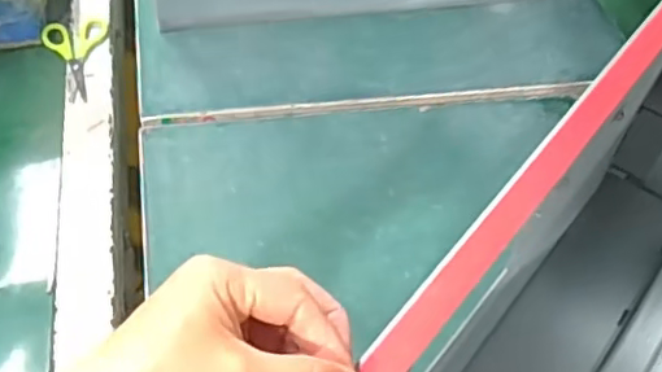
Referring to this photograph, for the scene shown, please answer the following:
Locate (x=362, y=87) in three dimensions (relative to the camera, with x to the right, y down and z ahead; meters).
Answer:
(0.037, -0.115, 0.884)

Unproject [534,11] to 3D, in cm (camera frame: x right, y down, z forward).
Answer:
(26.0, -22.4, 97.2)

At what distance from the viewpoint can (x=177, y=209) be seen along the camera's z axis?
73.1 centimetres

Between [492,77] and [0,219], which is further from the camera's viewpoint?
[492,77]

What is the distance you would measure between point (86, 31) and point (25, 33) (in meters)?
0.07

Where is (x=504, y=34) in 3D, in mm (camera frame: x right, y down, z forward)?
(215, -189, 944)

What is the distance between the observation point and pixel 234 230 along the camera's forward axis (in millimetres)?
723

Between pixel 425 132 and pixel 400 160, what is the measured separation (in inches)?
1.98

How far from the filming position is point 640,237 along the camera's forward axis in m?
0.80

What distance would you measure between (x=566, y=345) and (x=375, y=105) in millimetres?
335

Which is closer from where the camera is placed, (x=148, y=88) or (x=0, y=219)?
(x=0, y=219)

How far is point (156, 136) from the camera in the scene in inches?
31.28

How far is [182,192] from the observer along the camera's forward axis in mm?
745

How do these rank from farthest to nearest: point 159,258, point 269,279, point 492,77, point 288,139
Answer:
point 492,77 > point 288,139 > point 159,258 > point 269,279

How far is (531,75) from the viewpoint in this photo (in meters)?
0.90

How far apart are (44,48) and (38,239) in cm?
26.6

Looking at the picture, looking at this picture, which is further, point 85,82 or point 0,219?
point 85,82

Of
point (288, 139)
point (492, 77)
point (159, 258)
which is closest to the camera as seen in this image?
point (159, 258)

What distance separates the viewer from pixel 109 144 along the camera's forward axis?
0.77 meters

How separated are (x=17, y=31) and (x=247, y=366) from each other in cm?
71.3

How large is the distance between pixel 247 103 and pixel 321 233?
20.5cm

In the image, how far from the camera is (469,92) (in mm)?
883

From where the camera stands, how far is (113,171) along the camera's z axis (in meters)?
0.74
